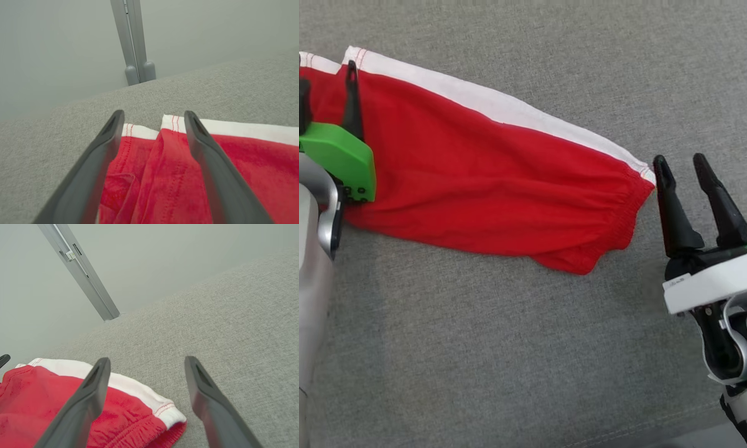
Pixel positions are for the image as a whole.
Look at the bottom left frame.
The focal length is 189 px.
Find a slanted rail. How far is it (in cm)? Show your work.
Pixel: (75, 264)
Edge pixels: (66, 267), (86, 254)
Size in the image = √((86 - 66)² + (267 - 254)²) = 24 px
Physical size ≈ 7.5 cm
Depth = focal length × physical size / size in the image = 189 × 7.5 / 24 = 59.1 cm
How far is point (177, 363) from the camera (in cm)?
19.5
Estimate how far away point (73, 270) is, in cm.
60.1
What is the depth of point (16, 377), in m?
0.285
